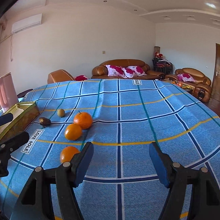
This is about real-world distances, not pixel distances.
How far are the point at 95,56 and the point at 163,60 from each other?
2.435 m

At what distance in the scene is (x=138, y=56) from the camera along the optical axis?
10.942 feet

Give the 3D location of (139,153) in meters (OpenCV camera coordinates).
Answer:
(0.054, 0.081, 0.175)

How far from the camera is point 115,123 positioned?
0.263 m

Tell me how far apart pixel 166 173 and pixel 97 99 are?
34.6 cm

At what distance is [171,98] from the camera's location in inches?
11.46

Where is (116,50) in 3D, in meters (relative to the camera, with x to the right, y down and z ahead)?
(0.169, -1.840, 2.864)

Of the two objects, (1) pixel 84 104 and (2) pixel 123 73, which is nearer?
(1) pixel 84 104

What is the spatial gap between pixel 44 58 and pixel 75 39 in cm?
91.5

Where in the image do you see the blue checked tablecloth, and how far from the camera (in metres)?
(153,118), 0.256 metres

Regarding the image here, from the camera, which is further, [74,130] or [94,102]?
[94,102]

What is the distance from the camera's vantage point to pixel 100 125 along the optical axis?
10.09 inches

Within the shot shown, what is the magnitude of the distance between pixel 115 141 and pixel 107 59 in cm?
306.0

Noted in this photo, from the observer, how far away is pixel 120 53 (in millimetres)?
2962

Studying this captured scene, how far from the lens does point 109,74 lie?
2370 mm

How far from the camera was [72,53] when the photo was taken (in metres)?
2.252

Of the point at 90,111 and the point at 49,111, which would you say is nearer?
the point at 90,111

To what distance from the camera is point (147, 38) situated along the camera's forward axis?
10.532 ft
